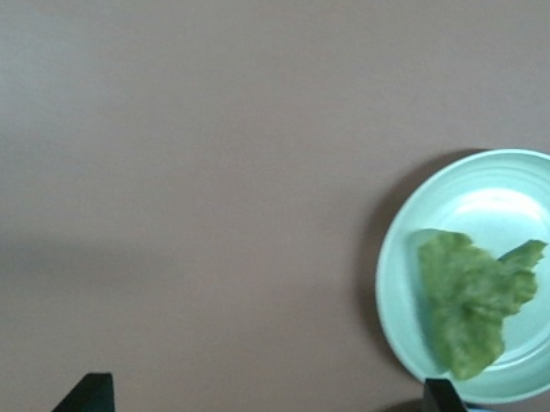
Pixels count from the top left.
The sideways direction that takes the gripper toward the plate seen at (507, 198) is right.
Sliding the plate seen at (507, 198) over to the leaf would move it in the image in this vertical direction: down.
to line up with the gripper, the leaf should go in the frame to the left.
